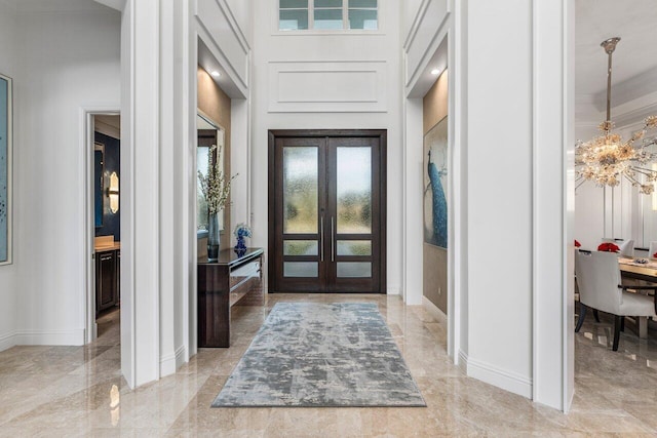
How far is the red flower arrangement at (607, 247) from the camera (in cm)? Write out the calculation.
Edges: (597, 247), (619, 249)
Physical size: about 26.6 cm
Size in pixels = sqrt((619 - 597)^2 + (249 - 247)^2) = 22 px
Focal length: about 380 px
Distance = focal length * physical size / size in pixels = 380 * 26.6 / 22 = 459.5 cm
